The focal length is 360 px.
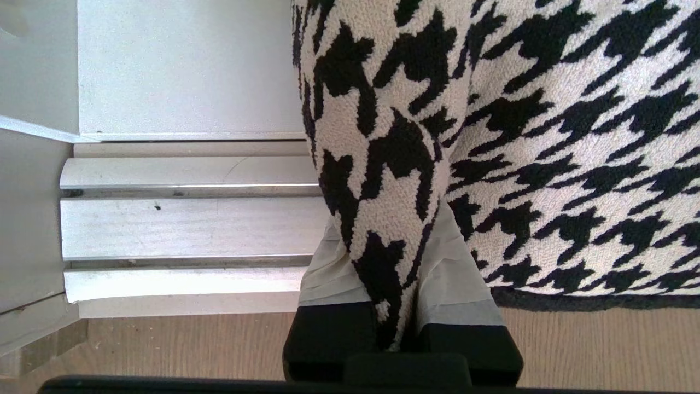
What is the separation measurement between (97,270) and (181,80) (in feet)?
0.340

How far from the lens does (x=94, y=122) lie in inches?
6.74

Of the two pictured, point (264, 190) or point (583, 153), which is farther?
point (264, 190)

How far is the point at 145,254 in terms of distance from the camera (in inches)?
7.00

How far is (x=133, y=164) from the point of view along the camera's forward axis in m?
0.174

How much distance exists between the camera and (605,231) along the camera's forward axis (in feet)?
0.431

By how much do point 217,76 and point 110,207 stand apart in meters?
0.084

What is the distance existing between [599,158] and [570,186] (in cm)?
1.6

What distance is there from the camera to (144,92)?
0.571 feet

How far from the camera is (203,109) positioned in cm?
17.8

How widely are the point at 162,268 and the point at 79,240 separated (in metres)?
0.041

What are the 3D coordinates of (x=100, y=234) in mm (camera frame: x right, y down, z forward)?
(-124, 16, 174)

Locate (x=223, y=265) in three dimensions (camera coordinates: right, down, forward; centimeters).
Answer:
(-6.6, 3.3, 18.5)

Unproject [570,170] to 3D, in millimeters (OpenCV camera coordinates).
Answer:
(81, -11, 130)

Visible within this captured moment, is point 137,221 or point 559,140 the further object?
point 137,221

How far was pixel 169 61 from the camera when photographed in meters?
0.174

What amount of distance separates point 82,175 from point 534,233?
0.674ft

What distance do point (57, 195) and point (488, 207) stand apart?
0.194m

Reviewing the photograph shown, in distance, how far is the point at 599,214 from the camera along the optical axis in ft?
0.430

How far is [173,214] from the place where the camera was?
178 millimetres
